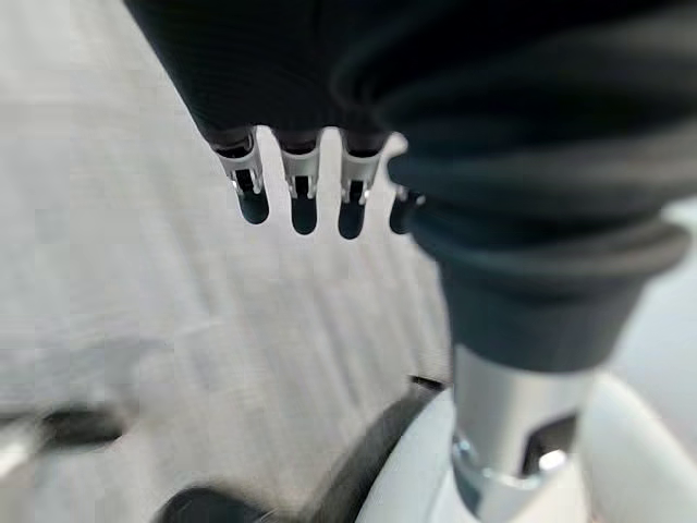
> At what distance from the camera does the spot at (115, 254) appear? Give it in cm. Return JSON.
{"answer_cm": 54.6}
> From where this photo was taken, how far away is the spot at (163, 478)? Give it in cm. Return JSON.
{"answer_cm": 53.1}
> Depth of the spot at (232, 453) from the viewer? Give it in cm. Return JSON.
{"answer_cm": 60.9}
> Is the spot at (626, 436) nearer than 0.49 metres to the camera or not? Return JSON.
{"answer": false}
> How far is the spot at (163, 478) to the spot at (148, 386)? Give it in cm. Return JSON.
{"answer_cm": 14.4}
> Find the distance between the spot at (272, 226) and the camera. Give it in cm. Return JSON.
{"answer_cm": 76.5}
